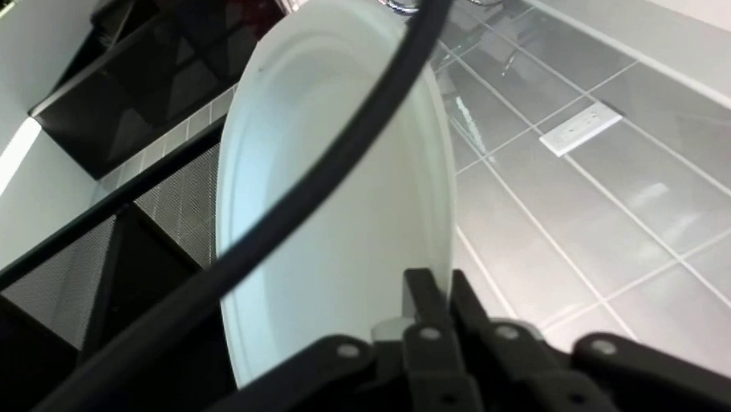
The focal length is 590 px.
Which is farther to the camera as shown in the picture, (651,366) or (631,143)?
(631,143)

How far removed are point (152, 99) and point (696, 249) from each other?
80.40 inches

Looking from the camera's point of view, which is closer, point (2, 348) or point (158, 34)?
point (2, 348)

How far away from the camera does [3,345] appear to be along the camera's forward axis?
98.3cm

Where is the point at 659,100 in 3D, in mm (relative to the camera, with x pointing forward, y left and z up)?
(923, -442, 157)

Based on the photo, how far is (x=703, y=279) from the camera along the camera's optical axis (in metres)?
0.704

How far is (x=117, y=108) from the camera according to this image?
227.4 cm

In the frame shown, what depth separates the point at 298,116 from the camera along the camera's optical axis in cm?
24.0

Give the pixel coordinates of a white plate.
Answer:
(376, 207)

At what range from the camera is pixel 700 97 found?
882mm

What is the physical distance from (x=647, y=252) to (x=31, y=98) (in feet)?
7.867

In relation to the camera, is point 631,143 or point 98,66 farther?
point 98,66

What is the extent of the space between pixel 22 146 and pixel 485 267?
74.67 inches

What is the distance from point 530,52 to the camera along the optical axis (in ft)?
3.941

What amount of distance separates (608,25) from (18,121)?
206.6cm

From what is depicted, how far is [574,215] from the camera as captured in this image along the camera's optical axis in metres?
0.873

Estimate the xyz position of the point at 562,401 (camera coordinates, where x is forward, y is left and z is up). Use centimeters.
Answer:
(9.6, -3.2, -3.2)

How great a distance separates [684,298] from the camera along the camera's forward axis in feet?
2.310
